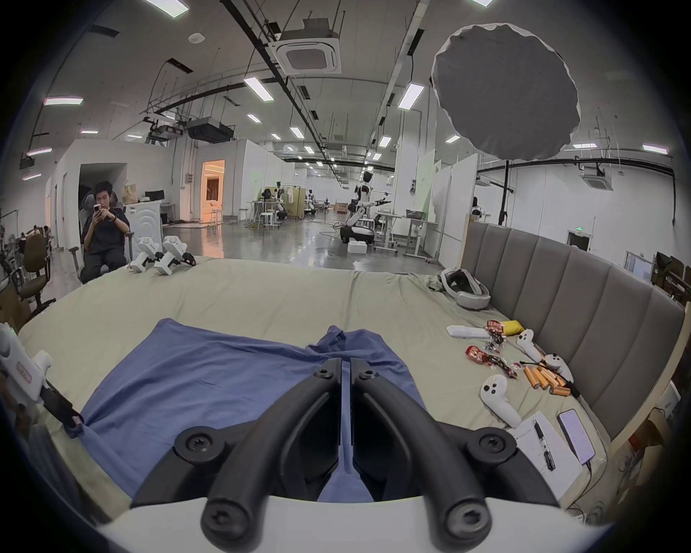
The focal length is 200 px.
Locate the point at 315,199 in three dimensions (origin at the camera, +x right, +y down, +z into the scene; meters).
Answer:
(-1.028, -2.616, 6.561)

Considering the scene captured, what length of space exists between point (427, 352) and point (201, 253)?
3.80 meters

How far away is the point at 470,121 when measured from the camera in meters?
0.77

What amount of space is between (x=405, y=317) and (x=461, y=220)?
2521 mm

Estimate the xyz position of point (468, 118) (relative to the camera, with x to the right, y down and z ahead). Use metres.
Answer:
(0.671, -0.864, 0.763)

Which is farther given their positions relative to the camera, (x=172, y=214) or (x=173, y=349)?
(x=172, y=214)

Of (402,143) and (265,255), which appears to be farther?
(402,143)

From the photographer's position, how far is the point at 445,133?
5123 millimetres

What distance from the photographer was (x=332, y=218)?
254.82 inches

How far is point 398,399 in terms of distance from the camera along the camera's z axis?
0.221ft

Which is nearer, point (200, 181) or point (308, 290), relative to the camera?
point (308, 290)

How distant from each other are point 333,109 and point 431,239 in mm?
5702

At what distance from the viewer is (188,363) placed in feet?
1.06

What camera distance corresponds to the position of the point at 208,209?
6.04m

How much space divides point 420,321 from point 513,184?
30.005 ft

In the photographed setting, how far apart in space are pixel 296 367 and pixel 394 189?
233.73 inches

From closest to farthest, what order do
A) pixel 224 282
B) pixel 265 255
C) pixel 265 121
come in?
pixel 224 282
pixel 265 255
pixel 265 121

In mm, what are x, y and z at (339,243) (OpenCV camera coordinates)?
(-133, -712, 4255)

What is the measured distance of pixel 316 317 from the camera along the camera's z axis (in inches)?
23.22

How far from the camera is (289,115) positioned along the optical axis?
5504 millimetres

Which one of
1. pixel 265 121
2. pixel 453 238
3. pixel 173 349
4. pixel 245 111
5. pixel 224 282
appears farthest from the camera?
pixel 265 121

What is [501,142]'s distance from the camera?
745 millimetres

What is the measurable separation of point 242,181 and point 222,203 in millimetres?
1063
